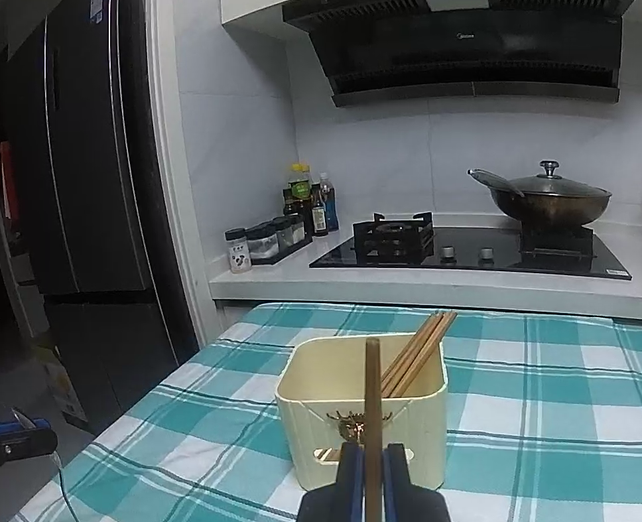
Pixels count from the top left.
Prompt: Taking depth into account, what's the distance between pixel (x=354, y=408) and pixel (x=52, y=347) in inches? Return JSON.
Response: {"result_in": 75.5}

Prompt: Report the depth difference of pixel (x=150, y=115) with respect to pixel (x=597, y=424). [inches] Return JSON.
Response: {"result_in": 19.6}

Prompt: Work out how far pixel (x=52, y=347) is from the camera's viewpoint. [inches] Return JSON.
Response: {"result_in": 65.4}

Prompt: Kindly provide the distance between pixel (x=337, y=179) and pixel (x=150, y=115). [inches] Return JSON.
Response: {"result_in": 28.5}

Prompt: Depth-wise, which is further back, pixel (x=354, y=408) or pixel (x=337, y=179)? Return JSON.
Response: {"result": "pixel (x=337, y=179)"}

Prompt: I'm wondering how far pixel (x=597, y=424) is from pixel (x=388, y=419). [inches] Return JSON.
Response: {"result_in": 11.4}

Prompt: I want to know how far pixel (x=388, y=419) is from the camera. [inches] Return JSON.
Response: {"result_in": 13.0}

